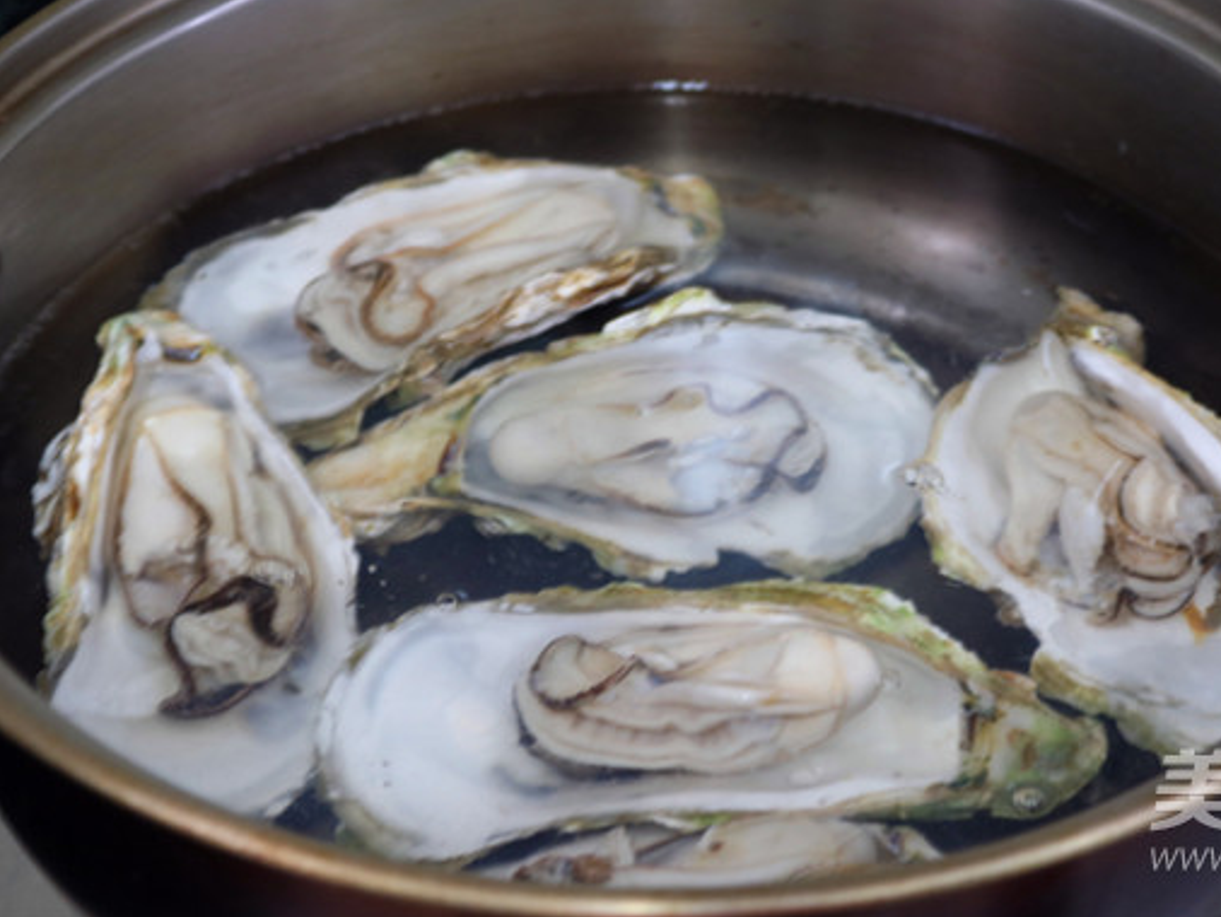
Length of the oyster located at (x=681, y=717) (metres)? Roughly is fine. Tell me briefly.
The estimated length of the oyster located at (x=681, y=717) is 0.13 metres.
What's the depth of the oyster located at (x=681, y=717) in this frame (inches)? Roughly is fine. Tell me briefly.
The z-distance from the camera to the oyster located at (x=681, y=717) is 19 inches.
